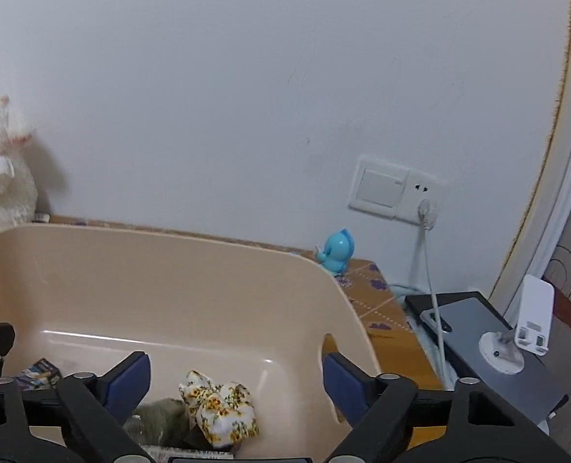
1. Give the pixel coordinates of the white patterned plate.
I don't see the white patterned plate anywhere in the frame.
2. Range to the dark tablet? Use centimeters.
51.9 cm
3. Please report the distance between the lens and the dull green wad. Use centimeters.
21.8 cm
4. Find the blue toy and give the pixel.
x=337, y=252
